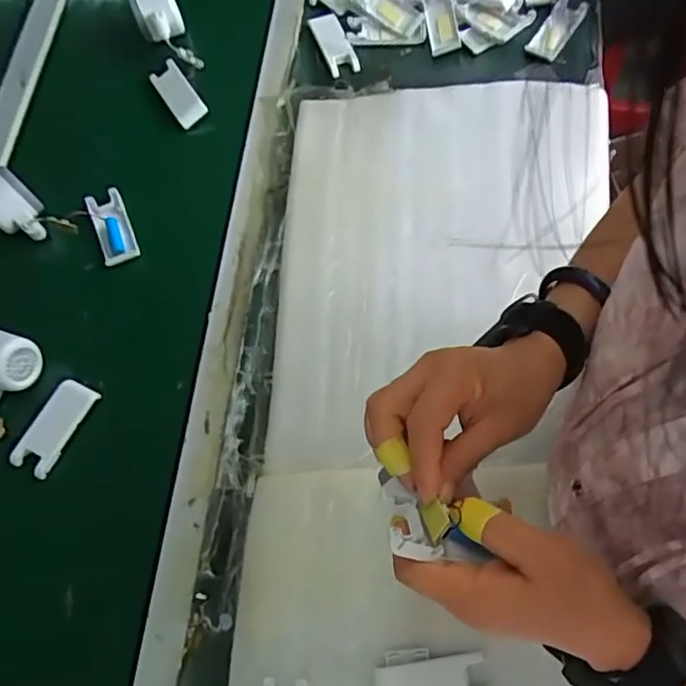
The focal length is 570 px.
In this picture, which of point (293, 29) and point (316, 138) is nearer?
point (316, 138)

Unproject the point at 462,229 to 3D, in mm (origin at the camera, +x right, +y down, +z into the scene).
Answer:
(150, -133, 720)

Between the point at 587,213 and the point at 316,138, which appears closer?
the point at 587,213

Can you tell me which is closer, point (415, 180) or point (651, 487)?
point (651, 487)

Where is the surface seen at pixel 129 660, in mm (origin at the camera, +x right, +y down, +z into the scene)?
(-210, 316, 550)

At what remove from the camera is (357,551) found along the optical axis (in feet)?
1.693

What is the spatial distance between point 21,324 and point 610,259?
0.629 meters

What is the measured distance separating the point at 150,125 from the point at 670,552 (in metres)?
0.792

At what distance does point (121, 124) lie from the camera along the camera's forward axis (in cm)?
81.9

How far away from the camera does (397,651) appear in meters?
0.470

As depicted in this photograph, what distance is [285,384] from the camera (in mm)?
632

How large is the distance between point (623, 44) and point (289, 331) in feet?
4.025

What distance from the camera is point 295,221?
0.713m

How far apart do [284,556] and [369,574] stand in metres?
0.083

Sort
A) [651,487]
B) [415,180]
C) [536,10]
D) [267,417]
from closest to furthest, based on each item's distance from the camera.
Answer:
[651,487] → [267,417] → [415,180] → [536,10]

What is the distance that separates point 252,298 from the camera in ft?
2.255

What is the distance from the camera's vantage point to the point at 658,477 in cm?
26.3

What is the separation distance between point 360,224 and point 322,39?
0.968 ft

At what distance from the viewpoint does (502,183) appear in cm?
73.9

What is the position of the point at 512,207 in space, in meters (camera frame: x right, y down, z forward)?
(0.210, -0.159, 0.714)

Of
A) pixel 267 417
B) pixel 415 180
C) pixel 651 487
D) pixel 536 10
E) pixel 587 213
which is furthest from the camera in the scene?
pixel 536 10

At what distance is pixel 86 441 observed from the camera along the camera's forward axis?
642 millimetres

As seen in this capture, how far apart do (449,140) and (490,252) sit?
0.534ft
